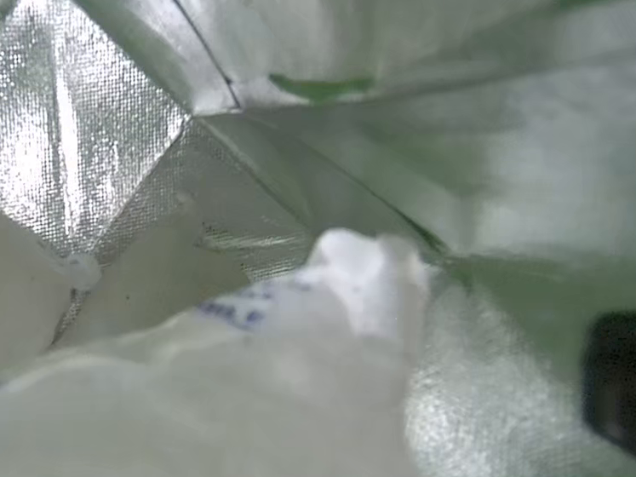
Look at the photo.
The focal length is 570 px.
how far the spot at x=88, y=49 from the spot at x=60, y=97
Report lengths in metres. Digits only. 0.019
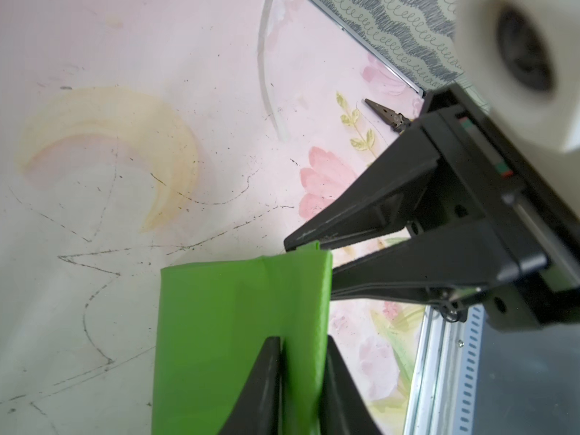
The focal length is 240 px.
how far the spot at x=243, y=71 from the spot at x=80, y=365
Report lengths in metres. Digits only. 0.329
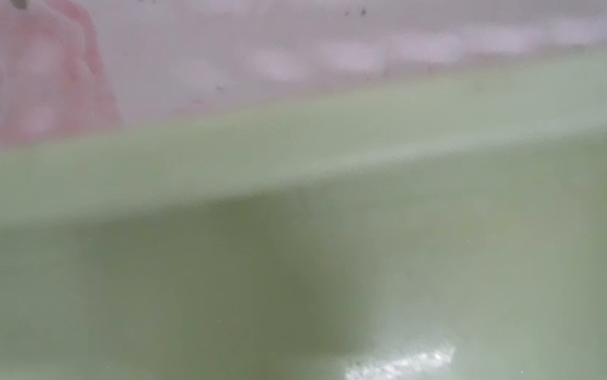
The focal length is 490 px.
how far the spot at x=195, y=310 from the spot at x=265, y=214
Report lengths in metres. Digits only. 0.029
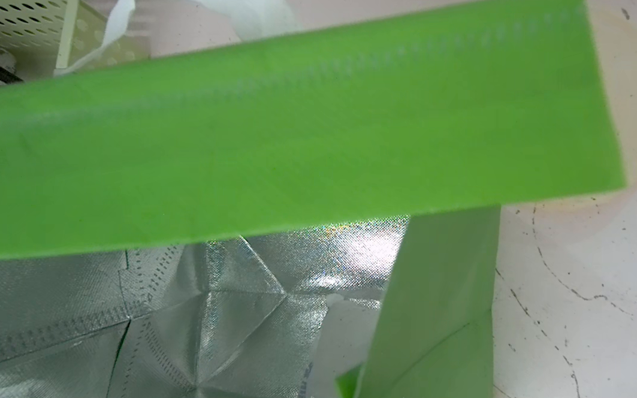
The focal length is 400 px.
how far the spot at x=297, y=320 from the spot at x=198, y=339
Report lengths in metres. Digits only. 0.078
